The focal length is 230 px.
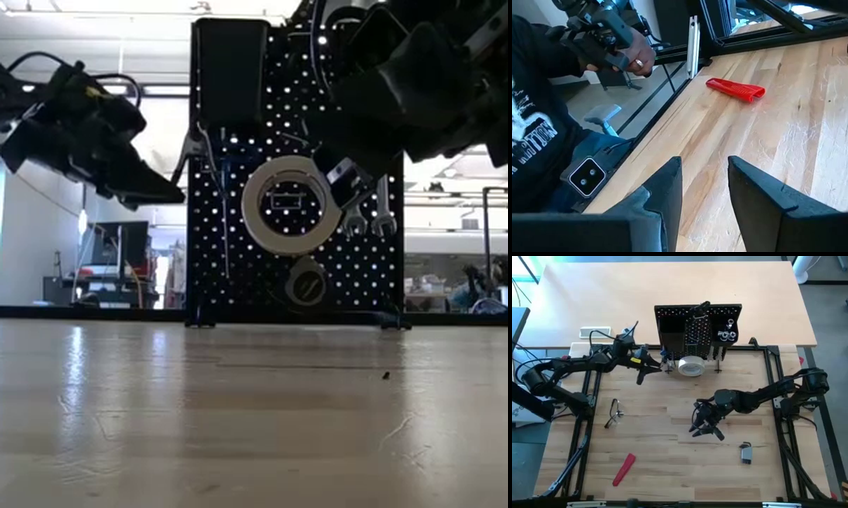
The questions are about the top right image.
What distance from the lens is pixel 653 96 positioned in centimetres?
238.2

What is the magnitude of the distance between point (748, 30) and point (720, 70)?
0.726ft

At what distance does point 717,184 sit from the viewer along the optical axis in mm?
271

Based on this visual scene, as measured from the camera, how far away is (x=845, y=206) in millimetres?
198

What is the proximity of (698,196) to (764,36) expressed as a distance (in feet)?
1.422

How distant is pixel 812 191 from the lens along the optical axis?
219 millimetres

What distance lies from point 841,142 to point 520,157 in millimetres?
717

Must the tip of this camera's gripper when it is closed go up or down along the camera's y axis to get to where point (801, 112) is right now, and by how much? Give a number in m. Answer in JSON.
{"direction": "up", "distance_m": 0.037}

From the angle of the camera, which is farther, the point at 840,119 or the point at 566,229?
the point at 840,119

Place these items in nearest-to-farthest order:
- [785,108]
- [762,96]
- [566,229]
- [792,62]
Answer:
[566,229], [785,108], [762,96], [792,62]

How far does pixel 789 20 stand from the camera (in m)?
0.450

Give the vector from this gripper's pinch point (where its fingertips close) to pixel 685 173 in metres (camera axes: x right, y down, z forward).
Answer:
(-0.006, 0.045, 0.195)

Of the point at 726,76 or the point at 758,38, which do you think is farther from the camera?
the point at 758,38

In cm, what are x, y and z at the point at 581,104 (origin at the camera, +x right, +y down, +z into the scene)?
(-131.3, -28.6, 304.4)

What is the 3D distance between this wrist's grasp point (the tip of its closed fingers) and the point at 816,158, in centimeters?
19.5

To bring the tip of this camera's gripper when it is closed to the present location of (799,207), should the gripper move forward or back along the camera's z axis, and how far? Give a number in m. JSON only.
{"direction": "back", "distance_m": 0.050}

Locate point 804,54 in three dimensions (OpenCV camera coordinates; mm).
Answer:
(238, -136, 426)

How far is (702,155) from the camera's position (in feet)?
1.050

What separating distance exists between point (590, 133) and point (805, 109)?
63.4 centimetres

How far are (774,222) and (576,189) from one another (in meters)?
0.311

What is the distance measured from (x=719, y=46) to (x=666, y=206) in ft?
1.833

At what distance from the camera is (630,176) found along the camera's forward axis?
0.344 m

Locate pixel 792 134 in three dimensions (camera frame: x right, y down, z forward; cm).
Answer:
(14.4, 1.0, 28.6)

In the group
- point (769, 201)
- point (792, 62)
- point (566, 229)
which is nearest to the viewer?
point (566, 229)

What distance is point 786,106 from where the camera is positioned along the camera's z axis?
33.1cm

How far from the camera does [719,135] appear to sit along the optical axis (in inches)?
13.31

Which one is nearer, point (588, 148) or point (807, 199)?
point (807, 199)
